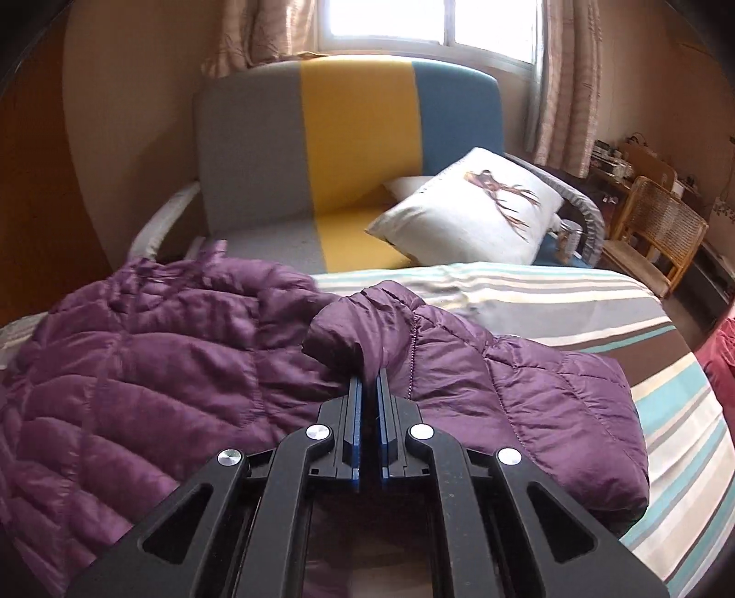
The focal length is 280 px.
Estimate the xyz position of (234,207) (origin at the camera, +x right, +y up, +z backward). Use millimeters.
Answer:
(-423, 325, -801)

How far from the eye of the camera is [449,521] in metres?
0.045

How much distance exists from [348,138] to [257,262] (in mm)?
706

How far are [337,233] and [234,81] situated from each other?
0.624 m

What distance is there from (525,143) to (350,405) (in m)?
1.501

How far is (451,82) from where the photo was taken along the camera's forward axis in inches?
28.28

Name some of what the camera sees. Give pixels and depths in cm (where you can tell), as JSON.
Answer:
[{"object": "wicker chair", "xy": [657, 235]}, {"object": "jacket", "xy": [354, 336], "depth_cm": 12.7}, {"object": "white pillow", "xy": [478, 216], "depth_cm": 52.5}]

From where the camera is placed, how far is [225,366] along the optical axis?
0.188 m

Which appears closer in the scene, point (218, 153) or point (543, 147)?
point (218, 153)

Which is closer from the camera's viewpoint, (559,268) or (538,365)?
(538,365)

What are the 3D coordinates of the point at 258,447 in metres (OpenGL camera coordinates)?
(-0.063, -0.082, -0.144)

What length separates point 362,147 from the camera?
2.600 feet

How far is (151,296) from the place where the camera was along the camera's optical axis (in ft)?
0.787

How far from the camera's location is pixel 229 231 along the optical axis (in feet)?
2.661

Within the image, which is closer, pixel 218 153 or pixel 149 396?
pixel 149 396

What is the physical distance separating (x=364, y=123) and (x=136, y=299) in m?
0.809

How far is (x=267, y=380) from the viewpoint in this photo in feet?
0.583

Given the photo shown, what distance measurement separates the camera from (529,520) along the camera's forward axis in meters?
0.041
